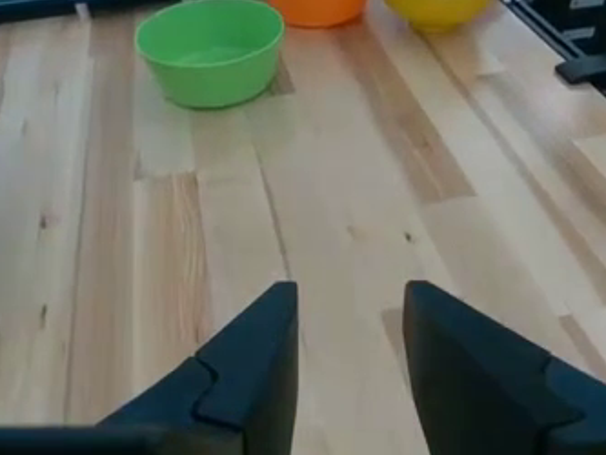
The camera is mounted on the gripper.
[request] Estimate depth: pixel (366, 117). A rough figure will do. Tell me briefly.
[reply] Pixel (366, 117) appears at a camera distance of 450mm.
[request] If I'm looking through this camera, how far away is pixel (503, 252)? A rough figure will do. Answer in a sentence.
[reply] From where the picture was taken, pixel (503, 252) is about 346mm away.
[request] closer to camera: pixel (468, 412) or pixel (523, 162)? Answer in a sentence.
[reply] The nearer to the camera, of pixel (468, 412) and pixel (523, 162), is pixel (468, 412).
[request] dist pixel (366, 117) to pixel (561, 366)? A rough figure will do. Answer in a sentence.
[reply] In the real scene, pixel (366, 117) and pixel (561, 366) are separated by 391mm, point to point.
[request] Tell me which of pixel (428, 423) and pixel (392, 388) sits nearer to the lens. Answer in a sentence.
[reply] From the camera's viewpoint, the closer of pixel (428, 423) and pixel (392, 388) is pixel (428, 423).
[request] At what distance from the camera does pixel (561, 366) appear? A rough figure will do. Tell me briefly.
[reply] The picture puts pixel (561, 366) at a depth of 73mm.
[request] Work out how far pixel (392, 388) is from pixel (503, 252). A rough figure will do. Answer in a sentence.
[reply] The vector from pixel (392, 388) to pixel (503, 252) has a length of 114mm.
